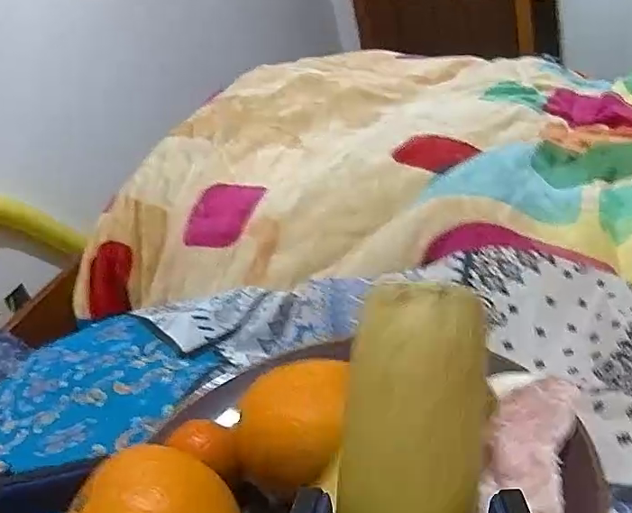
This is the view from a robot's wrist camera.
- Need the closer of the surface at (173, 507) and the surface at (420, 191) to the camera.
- the surface at (173, 507)
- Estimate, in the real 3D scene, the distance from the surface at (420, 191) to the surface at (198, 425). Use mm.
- approx. 364 mm
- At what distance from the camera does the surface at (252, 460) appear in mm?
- approx. 192 mm
